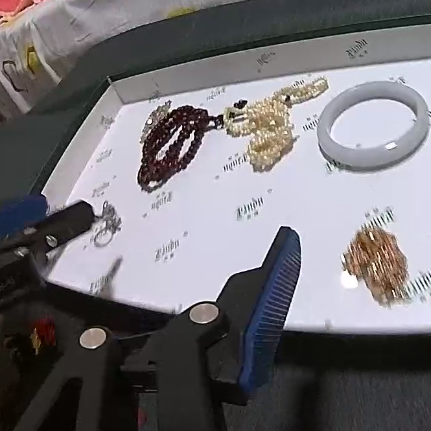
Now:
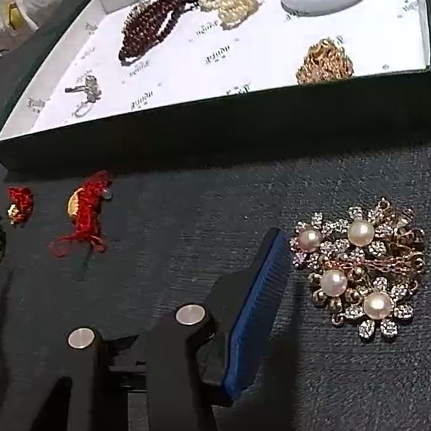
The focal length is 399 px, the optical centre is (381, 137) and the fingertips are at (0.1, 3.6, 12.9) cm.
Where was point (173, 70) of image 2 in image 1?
[199, 217]
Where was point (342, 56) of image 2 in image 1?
[395, 254]
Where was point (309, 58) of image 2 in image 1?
[357, 246]
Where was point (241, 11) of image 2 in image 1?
[273, 153]
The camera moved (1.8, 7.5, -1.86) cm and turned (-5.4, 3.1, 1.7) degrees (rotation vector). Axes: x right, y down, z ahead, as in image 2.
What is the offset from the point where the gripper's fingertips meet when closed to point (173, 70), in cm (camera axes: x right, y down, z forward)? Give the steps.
Match in image 1: (199, 217)
Lens distortion: too large to triangulate
Depth by eye: about 23.4 cm
Right of the camera: about -13.7 cm
Down from the camera: about -4.4 cm
Offset = (right, down, depth) - fingertips = (-13.7, -4.4, 23.4) - (0.1, 3.6, 12.9) = (-13.8, -8.0, 10.5) cm
Is that point where the fingertips would close? no
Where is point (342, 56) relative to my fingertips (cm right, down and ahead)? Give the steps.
Match in image 1: (395, 254)
Lens distortion: small
Corrected for the turn = (395, 254) rotated by (5.4, -3.1, -1.7) degrees = (376, 214)
Shift in y = 214 - 56 = 158 px
Pixels from centre = 214 - 137 = 77 px
Depth = (focal length * move down - pixels from centre * move ahead) / shift = (399 * 7.5 - 77 * (-1.86)) / 158 = (2992.5 - (-143.22)) / 158 = 3135.72 / 158 = 19.8 cm
Right of the camera = (x - centre x) * depth / focal length = (342 - 381) * 19.8 / 399 = -1.9 cm
Down from the camera = (y - centre y) * depth / focal length = (56 - 137) * 19.8 / 399 = -4.0 cm
Offset = (right, down, depth) - fingertips = (-1.9, -4.0, 19.8) - (0.1, 3.6, 12.9) = (-2.0, -7.6, 6.9) cm
Is that point where the fingertips would close? no
